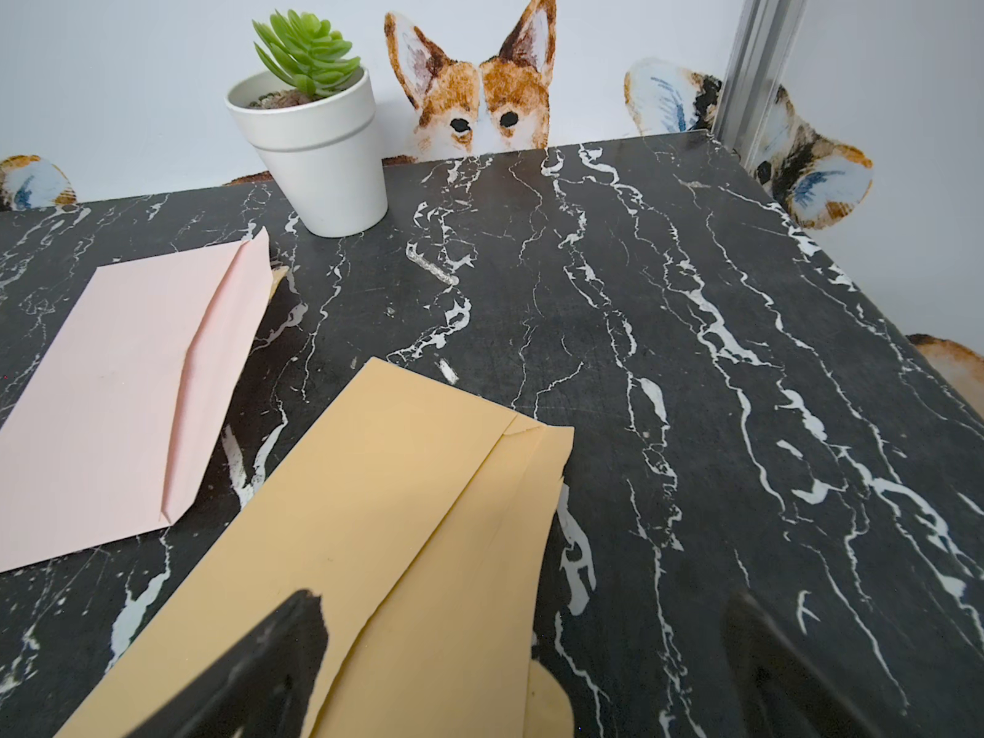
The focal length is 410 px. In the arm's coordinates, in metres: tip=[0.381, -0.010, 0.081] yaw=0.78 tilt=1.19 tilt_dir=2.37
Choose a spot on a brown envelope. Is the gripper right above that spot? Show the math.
Brown envelope: pixel (400, 513)
Going straight down, the gripper lands at: (536, 663)
Error right in the image ≈ -0.059 m
Error up in the image ≈ 0.051 m
Image right, in the arm's axes = (cos(yaw), sin(yaw)) = (cos(0.78), sin(0.78)) = (0.711, 0.703)
Image up, in the arm's axes = (-sin(yaw), cos(yaw)) = (-0.703, 0.711)
Move = error right · image right + error up · image up = -0.059 · (0.711, 0.703) + 0.051 · (-0.703, 0.711) = (-0.078, -0.005) m
Target = tip + move = (0.381, -0.010) + (-0.078, -0.005) = (0.303, -0.015) m
Distance to move = √((-0.078)² + (-0.005)²) = 0.078 m
Lined up (within 0.02 m)? 0.078 ≥ 0.02, so no
